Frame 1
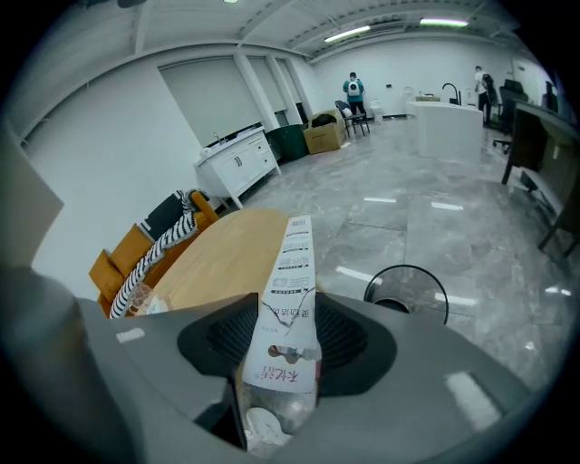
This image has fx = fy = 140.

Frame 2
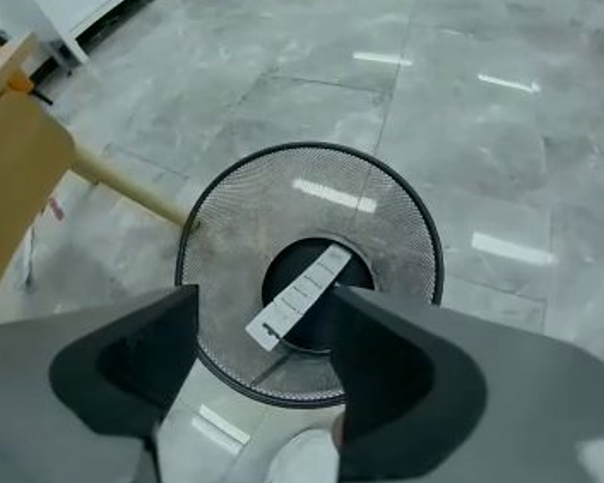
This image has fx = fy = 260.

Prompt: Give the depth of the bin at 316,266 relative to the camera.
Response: 1.4 ft

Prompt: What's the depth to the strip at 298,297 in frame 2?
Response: 1.2 ft

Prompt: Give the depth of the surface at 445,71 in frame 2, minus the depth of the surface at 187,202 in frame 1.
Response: -2.2 ft

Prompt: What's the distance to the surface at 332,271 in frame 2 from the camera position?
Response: 1.4 ft

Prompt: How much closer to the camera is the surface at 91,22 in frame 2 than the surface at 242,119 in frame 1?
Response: 4.0 ft

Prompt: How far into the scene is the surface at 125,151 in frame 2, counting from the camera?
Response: 2.1 ft

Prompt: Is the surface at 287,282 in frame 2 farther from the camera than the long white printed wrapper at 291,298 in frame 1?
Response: Yes

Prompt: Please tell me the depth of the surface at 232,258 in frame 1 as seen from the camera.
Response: 1.1 ft

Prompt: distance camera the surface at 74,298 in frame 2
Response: 1.7 ft

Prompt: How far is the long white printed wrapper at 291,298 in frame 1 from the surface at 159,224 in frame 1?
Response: 6.4 ft

